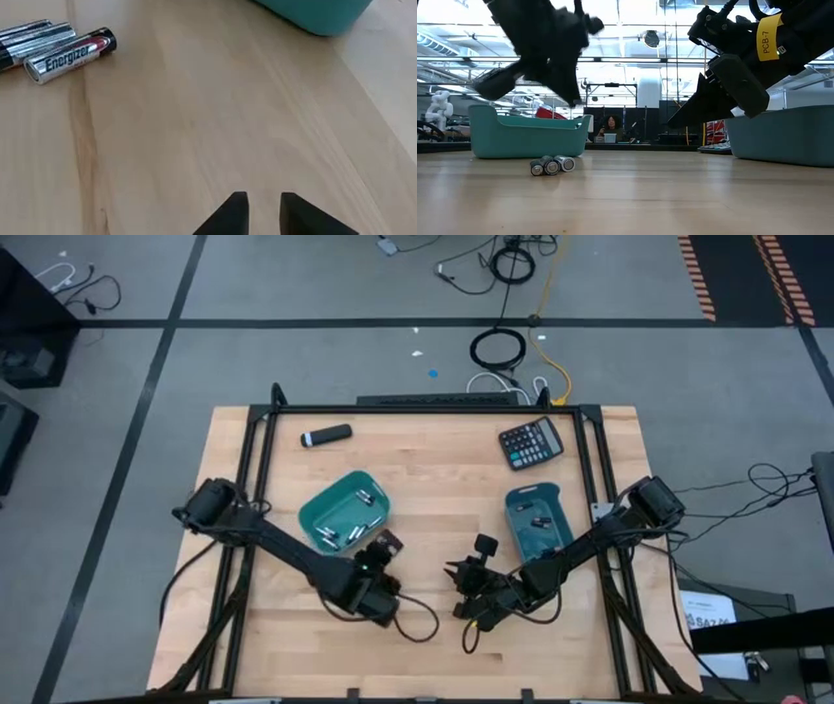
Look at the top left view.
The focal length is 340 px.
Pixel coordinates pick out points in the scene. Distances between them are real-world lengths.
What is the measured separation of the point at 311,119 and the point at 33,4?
19.0cm

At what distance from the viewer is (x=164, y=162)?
17.2cm

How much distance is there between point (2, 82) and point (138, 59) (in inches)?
2.87

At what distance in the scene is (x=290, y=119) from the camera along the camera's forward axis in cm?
21.1

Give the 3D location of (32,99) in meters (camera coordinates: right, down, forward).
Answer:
(-0.089, -0.009, 0.181)

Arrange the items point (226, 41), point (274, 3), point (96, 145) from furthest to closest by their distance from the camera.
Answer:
point (274, 3), point (226, 41), point (96, 145)

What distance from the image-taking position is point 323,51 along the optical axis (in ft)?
0.876

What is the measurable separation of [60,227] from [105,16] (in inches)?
5.74

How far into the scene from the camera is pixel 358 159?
201 millimetres

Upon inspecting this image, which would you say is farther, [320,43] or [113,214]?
[320,43]

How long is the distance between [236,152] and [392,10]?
0.873 ft

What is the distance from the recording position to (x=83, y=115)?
18.2cm

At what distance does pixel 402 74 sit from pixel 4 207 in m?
0.284

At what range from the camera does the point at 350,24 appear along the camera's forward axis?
10.81 inches

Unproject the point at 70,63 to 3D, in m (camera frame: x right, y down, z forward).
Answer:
(-0.074, -0.029, 0.193)

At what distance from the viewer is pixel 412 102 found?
25.1 centimetres

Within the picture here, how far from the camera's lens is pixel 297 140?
0.201 m

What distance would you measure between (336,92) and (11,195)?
20.2 centimetres

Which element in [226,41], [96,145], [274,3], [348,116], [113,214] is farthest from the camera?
[274,3]

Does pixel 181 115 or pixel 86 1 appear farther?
pixel 86 1

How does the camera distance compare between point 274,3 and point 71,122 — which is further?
point 274,3

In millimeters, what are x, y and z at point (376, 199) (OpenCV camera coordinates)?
(96, 47, 185)

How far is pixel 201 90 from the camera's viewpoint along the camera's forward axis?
0.691ft
